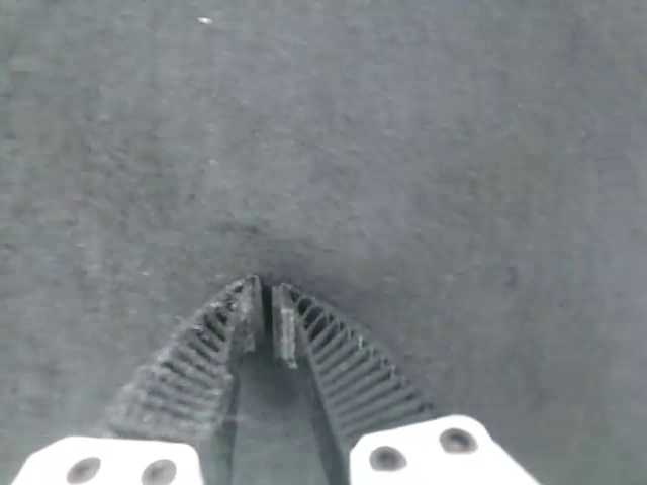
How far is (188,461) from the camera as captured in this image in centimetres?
7.1

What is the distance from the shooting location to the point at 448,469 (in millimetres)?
72

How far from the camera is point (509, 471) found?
72 mm
